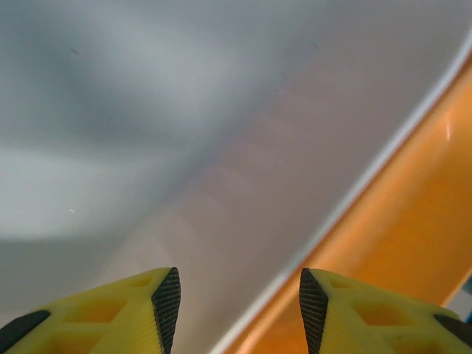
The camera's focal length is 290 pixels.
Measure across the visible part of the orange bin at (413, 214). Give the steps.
Physical size ≈ 9.8 cm
Edge pixels: (351, 208), (453, 294)
Size in pixels = sqrt((453 - 351)^2 + (294 - 208)^2) = 133 px
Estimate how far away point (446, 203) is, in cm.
22.9
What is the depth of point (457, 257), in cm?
21.2
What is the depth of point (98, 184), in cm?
11.7
